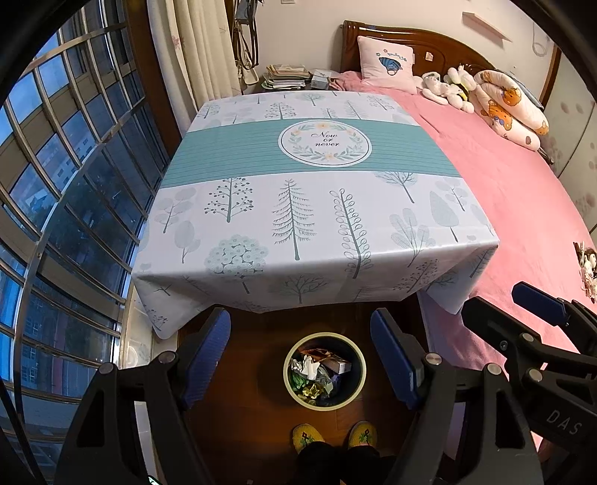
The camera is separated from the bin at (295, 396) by 54.1 centimeters.
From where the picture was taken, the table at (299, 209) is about 34.8 centimeters away.
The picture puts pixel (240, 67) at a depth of 89.8 centimeters.
